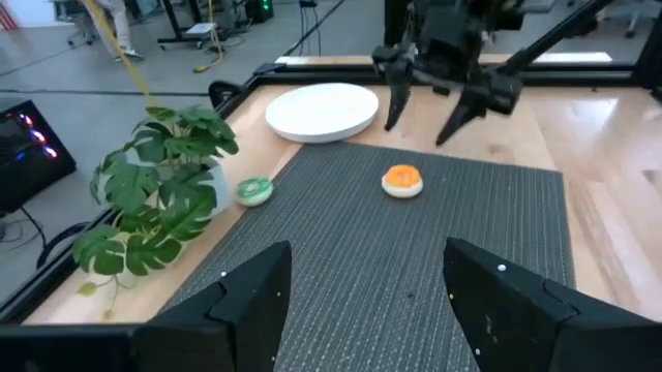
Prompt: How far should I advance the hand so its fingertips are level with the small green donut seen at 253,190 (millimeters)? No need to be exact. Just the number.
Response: 305

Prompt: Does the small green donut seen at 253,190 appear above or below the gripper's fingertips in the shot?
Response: above

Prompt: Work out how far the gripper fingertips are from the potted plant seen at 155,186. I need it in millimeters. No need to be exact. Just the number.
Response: 289

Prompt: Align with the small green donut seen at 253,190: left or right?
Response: left

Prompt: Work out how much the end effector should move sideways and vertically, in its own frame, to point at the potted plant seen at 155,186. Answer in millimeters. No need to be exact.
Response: left: 187, down: 54

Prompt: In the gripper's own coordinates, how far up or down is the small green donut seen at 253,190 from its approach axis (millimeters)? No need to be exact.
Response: down: 92

